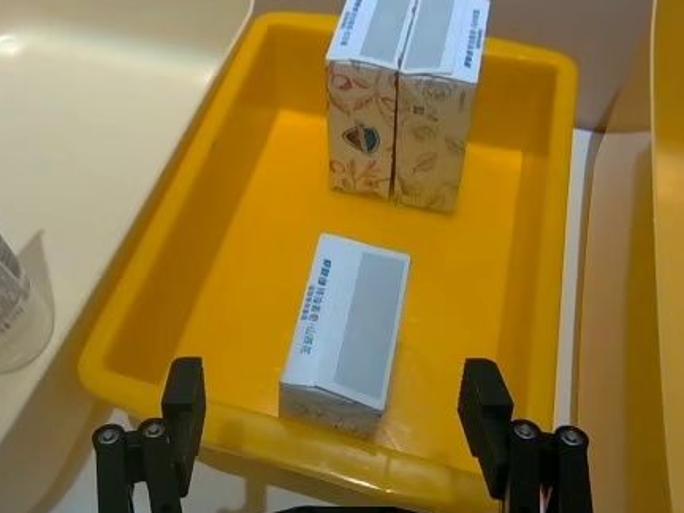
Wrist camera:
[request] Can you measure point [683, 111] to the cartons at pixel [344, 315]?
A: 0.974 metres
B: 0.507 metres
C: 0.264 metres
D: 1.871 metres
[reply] C
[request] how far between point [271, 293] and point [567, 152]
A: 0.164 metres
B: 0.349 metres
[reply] A
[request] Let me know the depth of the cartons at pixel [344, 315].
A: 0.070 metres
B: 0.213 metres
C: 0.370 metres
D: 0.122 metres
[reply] B
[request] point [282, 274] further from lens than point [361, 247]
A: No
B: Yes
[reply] B
